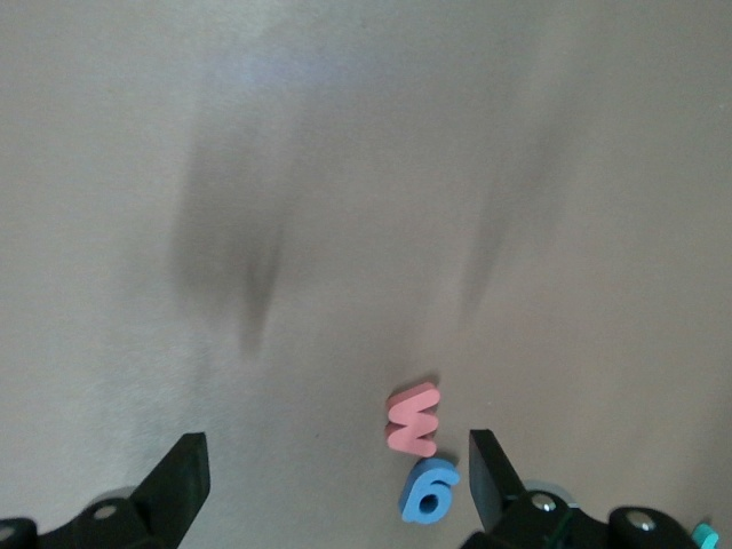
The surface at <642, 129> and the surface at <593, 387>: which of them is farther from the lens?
the surface at <593, 387>

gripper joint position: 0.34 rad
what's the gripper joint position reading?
the gripper joint position reads 0.34 rad.

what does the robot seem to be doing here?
probably picking up small foam-like characters

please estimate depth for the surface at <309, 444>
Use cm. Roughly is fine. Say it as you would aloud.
twenty-one centimetres

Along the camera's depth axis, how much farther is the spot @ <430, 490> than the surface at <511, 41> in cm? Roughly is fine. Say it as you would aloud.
four centimetres

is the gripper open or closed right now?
it's open

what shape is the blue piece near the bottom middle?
it's shaped like a 6, with a rounded loop and a hole in it.

